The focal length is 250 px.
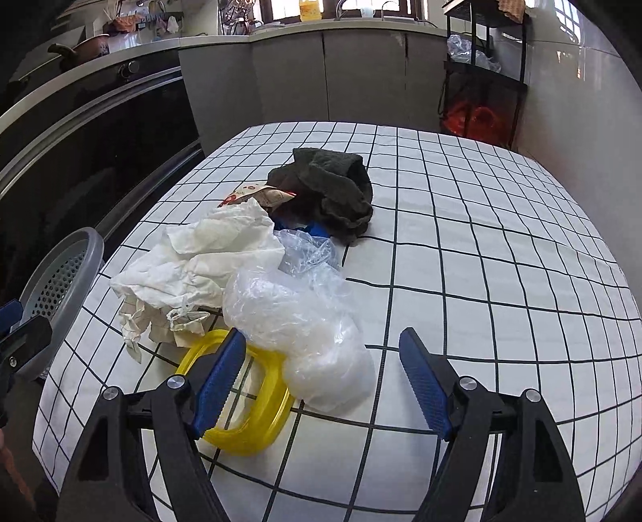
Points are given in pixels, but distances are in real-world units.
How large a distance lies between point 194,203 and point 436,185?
301 millimetres

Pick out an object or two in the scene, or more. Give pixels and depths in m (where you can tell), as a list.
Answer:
- checked tablecloth (481, 261): 0.178 m
- yellow plastic ring lid (257, 430)
- dark cloth (332, 185): 0.178 m
- clear plastic bag (304, 321)
- snack wrapper (261, 195): 0.173 m

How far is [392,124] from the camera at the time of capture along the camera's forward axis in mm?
959

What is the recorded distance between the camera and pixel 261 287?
0.121 meters

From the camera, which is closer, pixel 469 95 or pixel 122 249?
pixel 122 249

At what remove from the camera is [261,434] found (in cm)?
10.1

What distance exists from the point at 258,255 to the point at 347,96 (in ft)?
3.663

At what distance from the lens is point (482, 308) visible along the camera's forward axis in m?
0.150

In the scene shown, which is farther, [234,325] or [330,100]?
[330,100]

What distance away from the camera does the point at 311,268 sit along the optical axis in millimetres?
141

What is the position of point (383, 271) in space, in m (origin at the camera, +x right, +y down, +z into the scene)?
(0.045, -0.002, 0.179)

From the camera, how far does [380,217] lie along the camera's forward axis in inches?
8.71

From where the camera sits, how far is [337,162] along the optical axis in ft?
0.598

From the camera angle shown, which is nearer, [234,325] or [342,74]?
[234,325]

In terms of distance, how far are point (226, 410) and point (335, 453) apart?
0.066m

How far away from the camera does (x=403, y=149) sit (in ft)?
1.100

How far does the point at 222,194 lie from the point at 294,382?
0.844 feet

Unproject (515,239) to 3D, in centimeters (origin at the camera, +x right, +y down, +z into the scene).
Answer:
(19.6, -3.5, 19.4)
